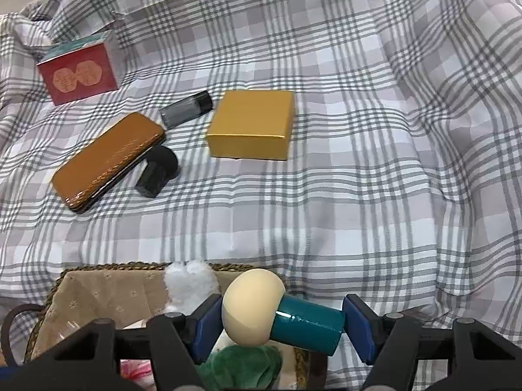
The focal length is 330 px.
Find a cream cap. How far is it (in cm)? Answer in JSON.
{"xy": [250, 306], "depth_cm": 12.3}
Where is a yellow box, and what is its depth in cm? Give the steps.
Location: (252, 123)
Edge pixels: (210, 122), (292, 126)
Span in the image = √((292 - 210)² + (126 - 122)²) = 82 px
Physical span ≈ 9.0 cm
Depth = focal length × physical span / span in the image = 330 × 9.0 / 82 = 36.2 cm
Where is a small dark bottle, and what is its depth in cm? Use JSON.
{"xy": [187, 108], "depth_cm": 38.4}
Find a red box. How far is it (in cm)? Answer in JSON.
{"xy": [77, 73], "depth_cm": 41.8}
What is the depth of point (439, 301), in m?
0.284
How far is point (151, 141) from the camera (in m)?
0.359
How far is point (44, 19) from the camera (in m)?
0.418
